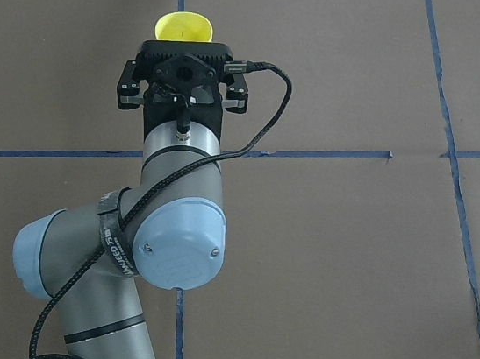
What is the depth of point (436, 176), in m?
0.890
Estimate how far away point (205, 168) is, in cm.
53.8
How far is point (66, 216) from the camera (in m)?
0.549
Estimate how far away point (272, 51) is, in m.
0.966
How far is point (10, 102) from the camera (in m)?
0.930
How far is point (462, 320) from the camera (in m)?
0.816
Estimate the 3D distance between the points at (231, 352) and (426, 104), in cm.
48.3
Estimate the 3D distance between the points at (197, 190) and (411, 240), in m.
0.455
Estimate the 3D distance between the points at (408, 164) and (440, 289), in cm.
19.0
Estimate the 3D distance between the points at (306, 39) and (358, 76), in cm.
10.3
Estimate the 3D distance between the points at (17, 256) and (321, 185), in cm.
48.4
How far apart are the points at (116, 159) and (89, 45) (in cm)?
20.9
